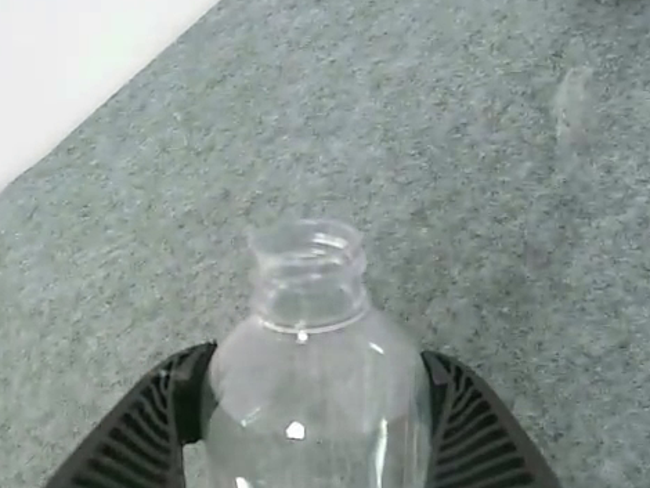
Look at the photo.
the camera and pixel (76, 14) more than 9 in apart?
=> Yes.
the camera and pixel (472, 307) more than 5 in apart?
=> Yes.
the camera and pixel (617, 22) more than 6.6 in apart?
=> Yes.
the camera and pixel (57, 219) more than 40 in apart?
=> No.
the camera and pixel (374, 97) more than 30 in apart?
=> No.
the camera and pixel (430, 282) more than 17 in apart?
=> No.
